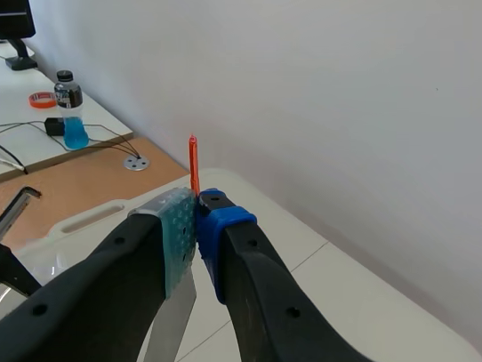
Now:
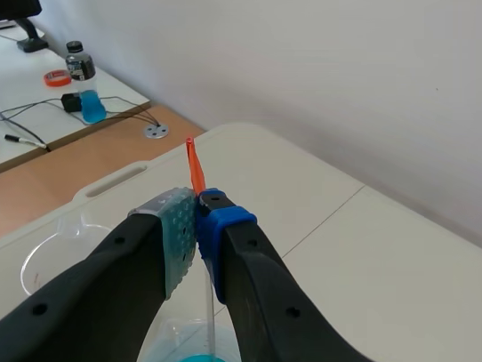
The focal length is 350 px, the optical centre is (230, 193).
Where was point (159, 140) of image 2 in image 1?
[138, 172]
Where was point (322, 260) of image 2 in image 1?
hidden
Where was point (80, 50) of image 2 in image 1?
[70, 79]
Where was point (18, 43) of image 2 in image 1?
[6, 60]
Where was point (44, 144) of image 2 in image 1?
[22, 166]
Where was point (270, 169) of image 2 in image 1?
hidden
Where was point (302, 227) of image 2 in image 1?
hidden
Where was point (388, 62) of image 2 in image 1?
[356, 130]
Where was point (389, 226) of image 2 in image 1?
[347, 282]
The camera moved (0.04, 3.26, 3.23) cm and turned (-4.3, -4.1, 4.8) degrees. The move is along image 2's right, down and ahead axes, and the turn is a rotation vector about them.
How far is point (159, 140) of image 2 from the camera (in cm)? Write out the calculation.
Same point in image 1: (138, 172)
Lens distortion: small
Corrected for the turn = (138, 172) rotated by (4.3, 4.1, -4.8) degrees = (161, 153)
Parallax in y = 153 - 140 = 13 px
Pixels from centre = 153 - 193 = -40 px
Depth = (focal length * move down - pixels from centre * move ahead) / parallax = (350 * 3.26 - (-40) * 3.23) / 13 = (1141 - (-129.2)) / 13 = 1270.2 / 13 = 97.7 cm
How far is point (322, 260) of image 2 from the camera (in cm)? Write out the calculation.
Same point in image 1: hidden, so can't triangulate
Depth by eye ~ 44.3 cm
